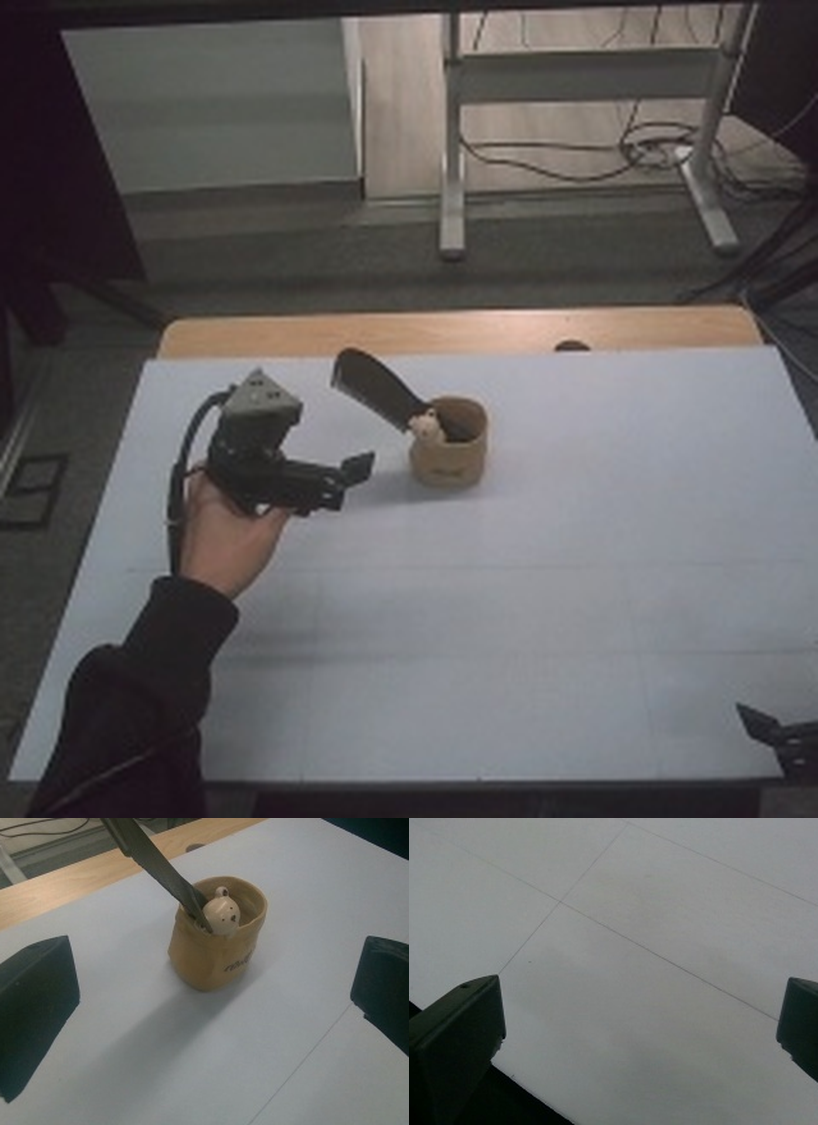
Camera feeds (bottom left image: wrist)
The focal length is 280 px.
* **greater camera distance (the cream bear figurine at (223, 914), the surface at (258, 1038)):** The surface at (258, 1038).
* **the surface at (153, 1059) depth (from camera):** 227 mm.
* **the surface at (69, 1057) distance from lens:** 219 mm.
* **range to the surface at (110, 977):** 269 mm.
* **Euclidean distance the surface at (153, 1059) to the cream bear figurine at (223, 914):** 128 mm.
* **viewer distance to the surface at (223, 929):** 195 mm.
